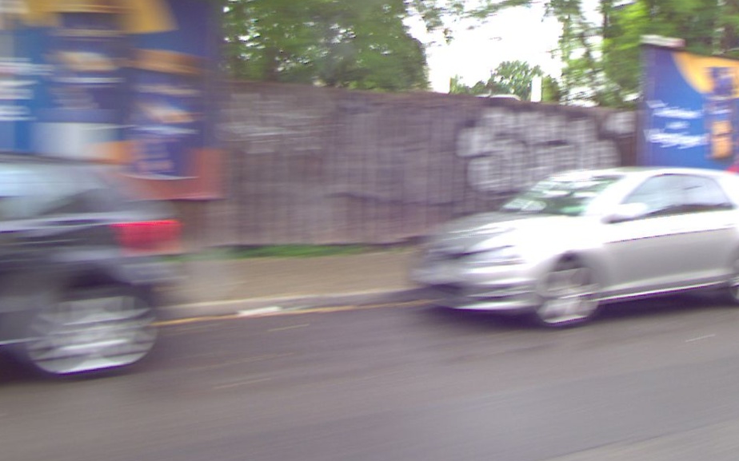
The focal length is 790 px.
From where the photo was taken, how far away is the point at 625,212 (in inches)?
293

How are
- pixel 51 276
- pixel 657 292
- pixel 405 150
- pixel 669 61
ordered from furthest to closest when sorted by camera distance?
1. pixel 669 61
2. pixel 405 150
3. pixel 657 292
4. pixel 51 276

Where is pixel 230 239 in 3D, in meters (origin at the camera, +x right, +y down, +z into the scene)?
(-1.78, 0.09, 10.47)

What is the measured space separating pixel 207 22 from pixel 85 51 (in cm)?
146

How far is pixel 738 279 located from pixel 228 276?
5.49 m

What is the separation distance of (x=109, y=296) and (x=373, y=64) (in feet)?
16.7

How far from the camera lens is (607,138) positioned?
519 inches

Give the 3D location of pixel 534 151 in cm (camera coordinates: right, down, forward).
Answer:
(267, -122, 1246)

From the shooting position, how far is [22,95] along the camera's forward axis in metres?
9.05

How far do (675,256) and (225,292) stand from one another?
4441mm

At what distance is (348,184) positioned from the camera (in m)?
11.0

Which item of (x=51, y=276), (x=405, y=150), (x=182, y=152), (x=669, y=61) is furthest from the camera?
(x=669, y=61)

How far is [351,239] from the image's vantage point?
36.6ft

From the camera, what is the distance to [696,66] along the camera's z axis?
13949mm

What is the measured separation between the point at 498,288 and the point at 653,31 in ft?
27.9

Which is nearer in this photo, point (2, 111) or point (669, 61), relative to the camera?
point (2, 111)

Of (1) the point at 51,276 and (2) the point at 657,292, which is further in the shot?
(2) the point at 657,292

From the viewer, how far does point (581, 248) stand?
23.2 ft

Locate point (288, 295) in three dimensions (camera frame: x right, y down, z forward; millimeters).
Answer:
(-774, 600, 7876)

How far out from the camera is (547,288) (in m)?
6.92

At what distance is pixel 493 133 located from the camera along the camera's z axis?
39.5ft

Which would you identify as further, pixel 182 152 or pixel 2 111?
pixel 182 152

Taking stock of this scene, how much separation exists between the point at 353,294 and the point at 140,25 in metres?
4.15
